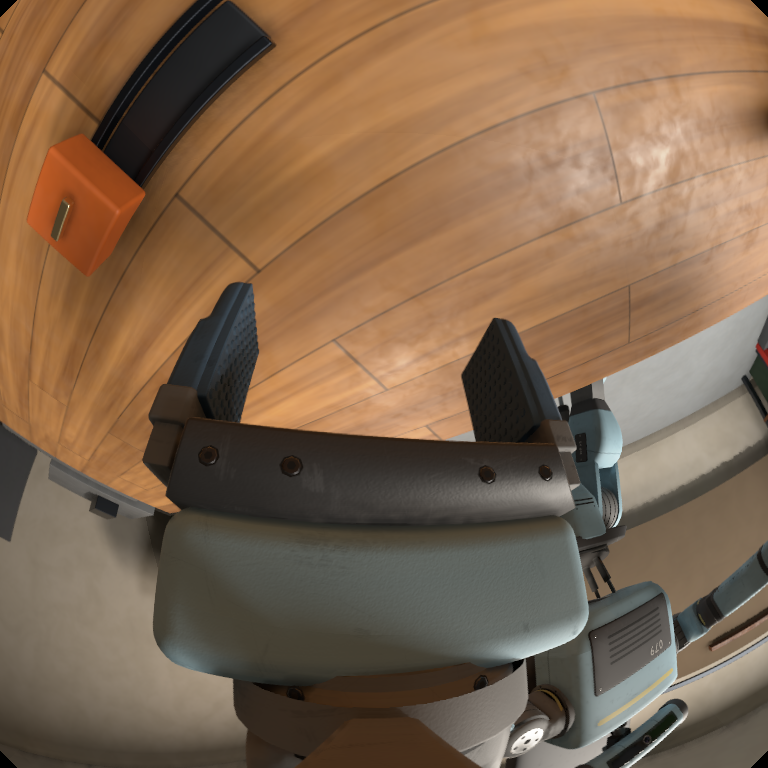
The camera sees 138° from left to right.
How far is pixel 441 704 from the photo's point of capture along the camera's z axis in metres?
0.031

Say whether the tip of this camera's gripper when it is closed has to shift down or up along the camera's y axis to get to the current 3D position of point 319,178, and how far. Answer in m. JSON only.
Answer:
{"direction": "up", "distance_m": 0.137}

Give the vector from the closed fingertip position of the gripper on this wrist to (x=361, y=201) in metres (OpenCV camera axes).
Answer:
(-0.012, -0.124, 0.095)

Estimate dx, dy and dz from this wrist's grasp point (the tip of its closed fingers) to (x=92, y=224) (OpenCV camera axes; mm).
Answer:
(-203, -93, 10)

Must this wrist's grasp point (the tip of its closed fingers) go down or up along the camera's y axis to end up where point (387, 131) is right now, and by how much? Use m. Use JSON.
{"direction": "up", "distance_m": 0.161}

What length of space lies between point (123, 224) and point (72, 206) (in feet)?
0.161

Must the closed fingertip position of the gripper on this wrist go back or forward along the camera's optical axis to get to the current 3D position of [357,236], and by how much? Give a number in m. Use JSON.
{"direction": "forward", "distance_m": 0.120}

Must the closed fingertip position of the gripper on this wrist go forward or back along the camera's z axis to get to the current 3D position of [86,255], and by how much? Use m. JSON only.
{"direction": "forward", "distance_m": 0.027}

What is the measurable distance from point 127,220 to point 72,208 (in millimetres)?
51

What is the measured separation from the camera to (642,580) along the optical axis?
1861mm

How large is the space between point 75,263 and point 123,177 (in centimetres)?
8.0

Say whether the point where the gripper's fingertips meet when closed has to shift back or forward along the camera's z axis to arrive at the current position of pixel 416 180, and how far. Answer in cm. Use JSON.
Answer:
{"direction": "forward", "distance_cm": 8.2}

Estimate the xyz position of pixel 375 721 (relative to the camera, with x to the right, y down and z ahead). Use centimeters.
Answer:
(-0.1, 4.5, 2.6)

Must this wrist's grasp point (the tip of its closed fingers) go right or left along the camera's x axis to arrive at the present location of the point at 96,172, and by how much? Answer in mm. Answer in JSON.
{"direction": "left", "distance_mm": 195}

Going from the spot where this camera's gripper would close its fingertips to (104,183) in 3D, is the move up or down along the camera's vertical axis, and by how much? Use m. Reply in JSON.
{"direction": "up", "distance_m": 0.118}

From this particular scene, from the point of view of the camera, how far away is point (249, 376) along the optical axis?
0.399 feet

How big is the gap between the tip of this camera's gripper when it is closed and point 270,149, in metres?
0.181

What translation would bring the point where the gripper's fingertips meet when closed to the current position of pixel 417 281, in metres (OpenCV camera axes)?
(0.037, -0.075, 0.158)

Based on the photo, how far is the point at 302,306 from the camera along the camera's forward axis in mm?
305

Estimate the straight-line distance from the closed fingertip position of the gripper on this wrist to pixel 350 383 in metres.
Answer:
0.276
